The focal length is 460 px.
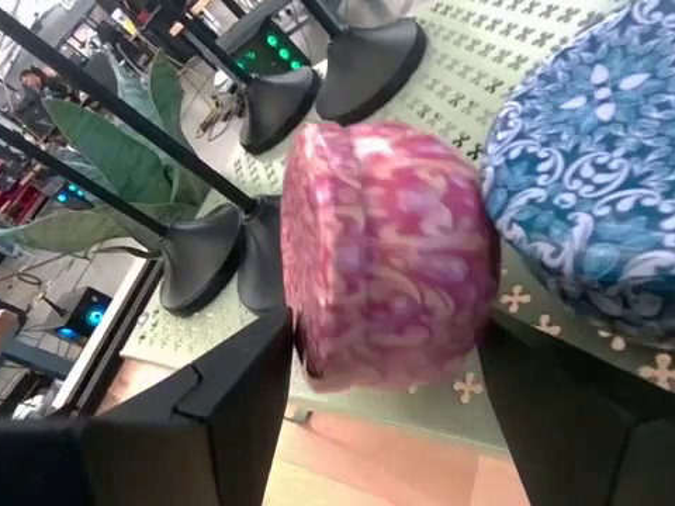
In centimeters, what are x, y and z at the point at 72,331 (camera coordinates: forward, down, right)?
(236.2, 40.0, -135.7)

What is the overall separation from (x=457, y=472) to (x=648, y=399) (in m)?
0.197

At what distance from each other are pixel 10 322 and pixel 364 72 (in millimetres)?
1778

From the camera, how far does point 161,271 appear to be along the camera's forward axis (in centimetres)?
67.5

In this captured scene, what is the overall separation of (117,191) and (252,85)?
0.117m

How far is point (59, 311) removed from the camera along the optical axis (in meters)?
2.472

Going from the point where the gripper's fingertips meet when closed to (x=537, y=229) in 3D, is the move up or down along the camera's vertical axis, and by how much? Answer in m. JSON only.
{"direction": "up", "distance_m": 0.022}

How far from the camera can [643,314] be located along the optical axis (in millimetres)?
67

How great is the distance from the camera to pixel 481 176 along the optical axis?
9.0cm

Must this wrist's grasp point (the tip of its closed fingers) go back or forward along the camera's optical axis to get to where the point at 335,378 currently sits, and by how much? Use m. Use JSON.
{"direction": "back", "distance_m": 0.024}

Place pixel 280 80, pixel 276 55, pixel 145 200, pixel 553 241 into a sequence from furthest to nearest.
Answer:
1. pixel 276 55
2. pixel 145 200
3. pixel 280 80
4. pixel 553 241

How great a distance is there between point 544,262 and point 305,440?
283 mm

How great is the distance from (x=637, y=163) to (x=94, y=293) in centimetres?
272.4

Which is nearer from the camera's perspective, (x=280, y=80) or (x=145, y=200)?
(x=280, y=80)

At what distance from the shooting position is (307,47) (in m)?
3.385

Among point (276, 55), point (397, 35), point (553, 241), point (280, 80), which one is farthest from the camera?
point (276, 55)

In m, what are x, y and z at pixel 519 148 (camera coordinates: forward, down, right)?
(0.083, -0.019, 0.034)

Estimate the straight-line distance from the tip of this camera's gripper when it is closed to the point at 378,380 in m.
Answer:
0.023

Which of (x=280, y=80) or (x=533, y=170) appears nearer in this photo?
(x=533, y=170)

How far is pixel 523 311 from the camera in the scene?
106mm

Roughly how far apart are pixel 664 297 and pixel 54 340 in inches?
110.95

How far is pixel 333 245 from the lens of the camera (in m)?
0.077

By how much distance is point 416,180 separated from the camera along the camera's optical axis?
85 millimetres

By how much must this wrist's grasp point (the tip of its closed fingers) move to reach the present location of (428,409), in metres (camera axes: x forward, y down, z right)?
(0.004, 0.021, 0.009)

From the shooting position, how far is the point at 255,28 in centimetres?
306.6

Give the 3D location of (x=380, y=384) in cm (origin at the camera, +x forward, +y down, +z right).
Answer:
(8.9, 2.5, 0.8)

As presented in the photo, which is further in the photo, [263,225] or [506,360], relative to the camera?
[263,225]
